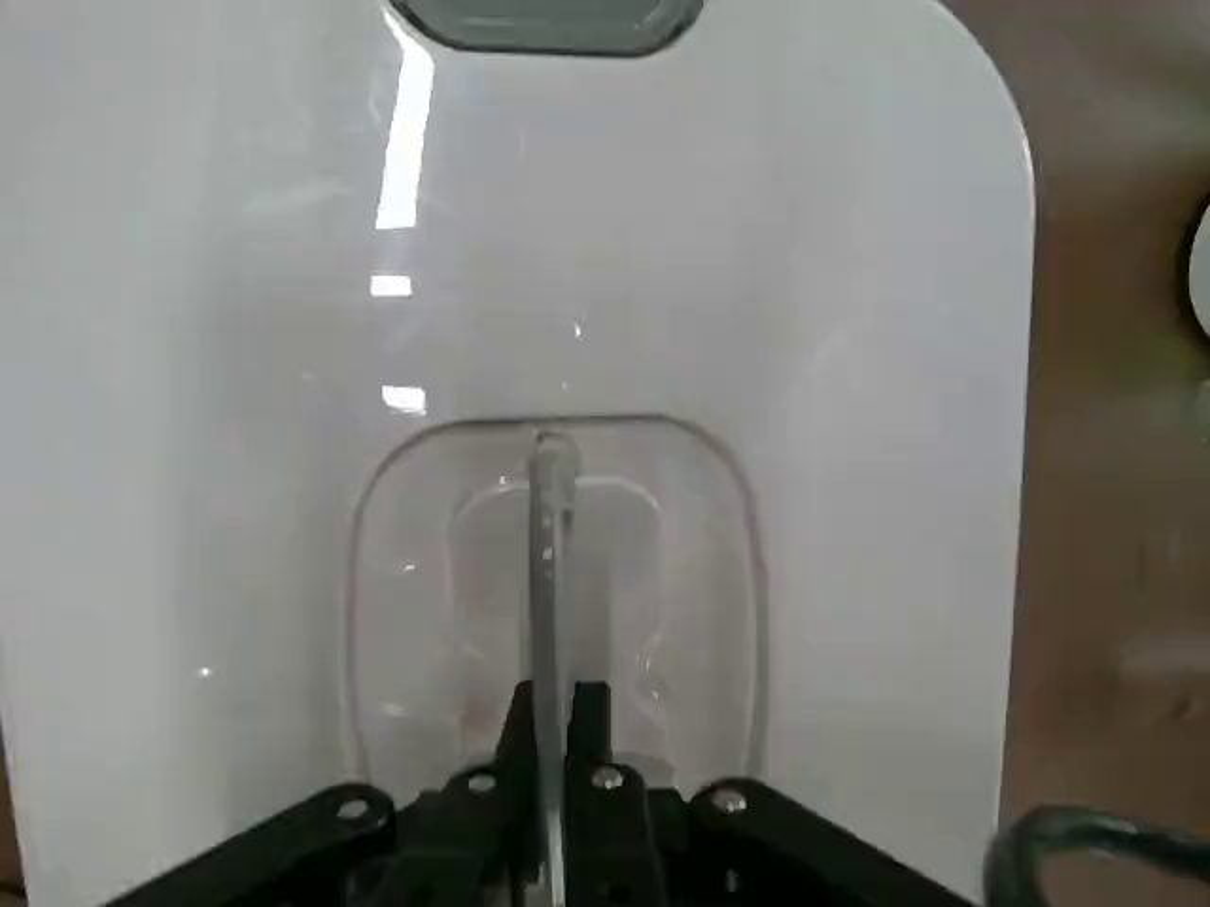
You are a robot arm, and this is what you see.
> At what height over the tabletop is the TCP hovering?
Around 31.3cm.
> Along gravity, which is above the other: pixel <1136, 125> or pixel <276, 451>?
Pixel <276, 451>.
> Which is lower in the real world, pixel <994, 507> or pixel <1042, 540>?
Pixel <1042, 540>.
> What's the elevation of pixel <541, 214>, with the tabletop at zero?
Around 29.3cm.
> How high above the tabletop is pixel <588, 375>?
Around 29.6cm.
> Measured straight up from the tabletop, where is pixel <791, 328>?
Around 29.8cm.
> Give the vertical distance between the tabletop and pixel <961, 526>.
Around 30.7cm.
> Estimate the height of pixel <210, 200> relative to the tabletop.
Around 29.1cm.
